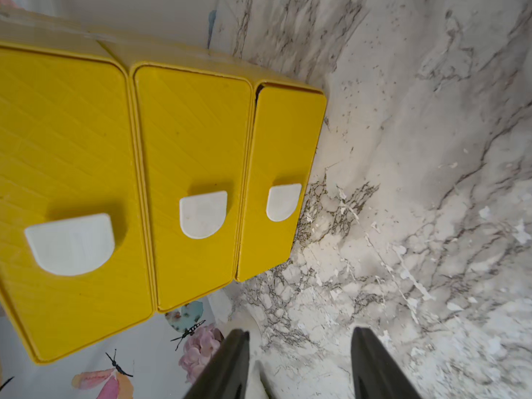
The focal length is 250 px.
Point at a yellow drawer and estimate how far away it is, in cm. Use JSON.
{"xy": [193, 108], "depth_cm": 15.2}
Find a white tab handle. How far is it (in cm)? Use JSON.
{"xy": [73, 245], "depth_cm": 13.6}
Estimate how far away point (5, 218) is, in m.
0.118
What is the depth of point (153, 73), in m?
0.132
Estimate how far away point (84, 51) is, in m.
0.119
